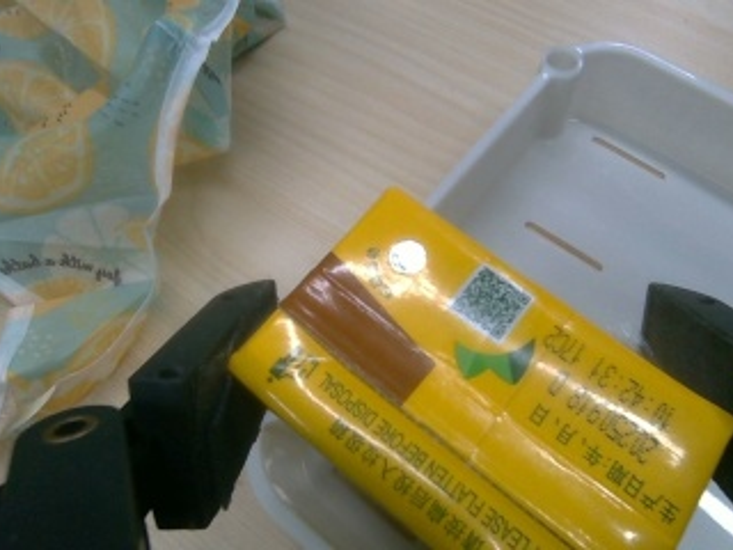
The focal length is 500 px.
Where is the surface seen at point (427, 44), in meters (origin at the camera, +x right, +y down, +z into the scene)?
(0.031, -0.117, 0.249)

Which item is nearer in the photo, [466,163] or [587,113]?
[466,163]

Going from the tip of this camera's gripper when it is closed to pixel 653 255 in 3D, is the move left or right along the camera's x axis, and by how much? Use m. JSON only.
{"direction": "right", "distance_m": 0.096}

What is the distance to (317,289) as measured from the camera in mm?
77

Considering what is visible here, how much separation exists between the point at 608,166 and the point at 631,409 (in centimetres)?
17.0

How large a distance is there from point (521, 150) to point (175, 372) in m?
0.175

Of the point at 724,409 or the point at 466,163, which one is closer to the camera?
the point at 724,409

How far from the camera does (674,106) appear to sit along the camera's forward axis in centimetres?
18.6

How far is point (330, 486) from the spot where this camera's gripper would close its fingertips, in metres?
0.093

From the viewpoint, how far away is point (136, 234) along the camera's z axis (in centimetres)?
20.3

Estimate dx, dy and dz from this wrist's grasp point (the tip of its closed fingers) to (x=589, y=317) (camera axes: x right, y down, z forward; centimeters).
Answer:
(6.6, 1.0, 7.1)

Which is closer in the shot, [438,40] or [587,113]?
[587,113]

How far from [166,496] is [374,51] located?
0.762 ft

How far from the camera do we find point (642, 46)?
23.6 cm

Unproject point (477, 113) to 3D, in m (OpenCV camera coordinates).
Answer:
(0.052, -0.075, 0.229)

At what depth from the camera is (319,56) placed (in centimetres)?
25.3

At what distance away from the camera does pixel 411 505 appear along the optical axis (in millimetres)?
65

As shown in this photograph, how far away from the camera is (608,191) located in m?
0.202

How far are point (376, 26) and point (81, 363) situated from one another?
20.5cm

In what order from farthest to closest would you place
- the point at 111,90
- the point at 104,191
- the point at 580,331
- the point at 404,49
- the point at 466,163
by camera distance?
the point at 404,49 → the point at 111,90 → the point at 104,191 → the point at 466,163 → the point at 580,331

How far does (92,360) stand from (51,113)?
117 millimetres

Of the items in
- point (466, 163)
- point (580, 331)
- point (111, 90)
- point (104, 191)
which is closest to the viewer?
point (580, 331)

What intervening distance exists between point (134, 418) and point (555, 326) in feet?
0.194

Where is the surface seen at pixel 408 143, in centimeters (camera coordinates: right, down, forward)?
(2.0, -6.0, 22.5)

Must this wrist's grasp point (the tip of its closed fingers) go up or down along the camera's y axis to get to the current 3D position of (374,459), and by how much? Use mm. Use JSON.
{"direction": "down", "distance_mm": 18}

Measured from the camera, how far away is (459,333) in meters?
0.072

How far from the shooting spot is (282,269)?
20.6 cm
